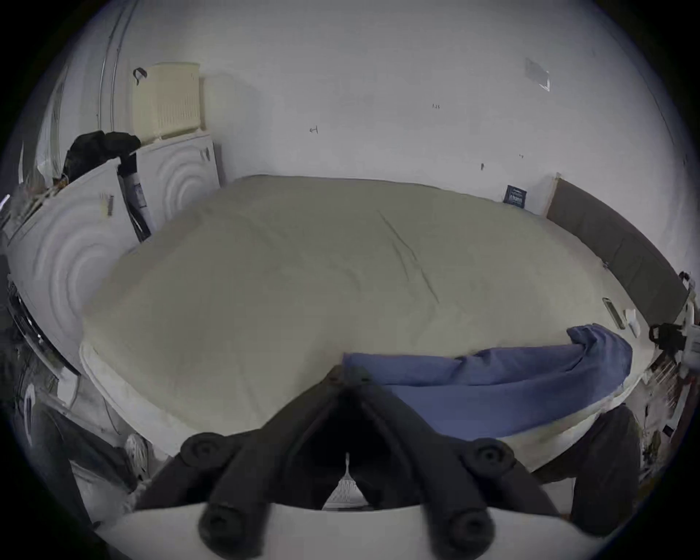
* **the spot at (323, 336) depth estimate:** 11 in
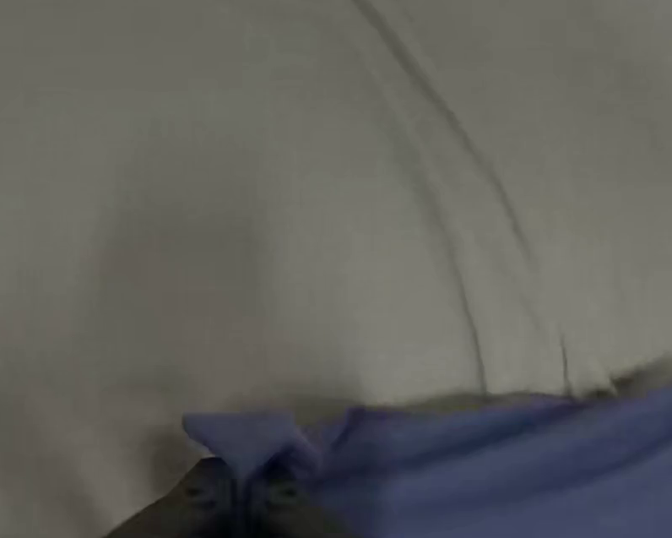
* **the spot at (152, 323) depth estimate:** 5 in
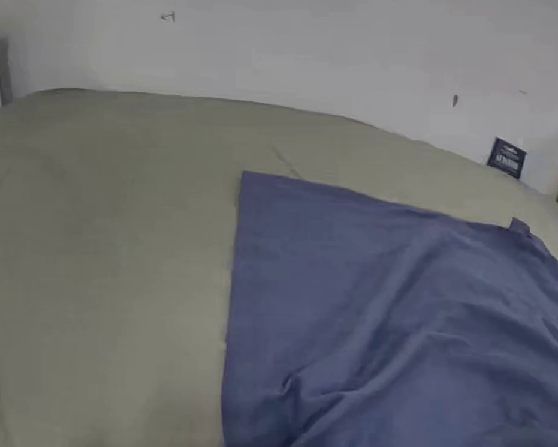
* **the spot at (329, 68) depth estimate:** 42 in
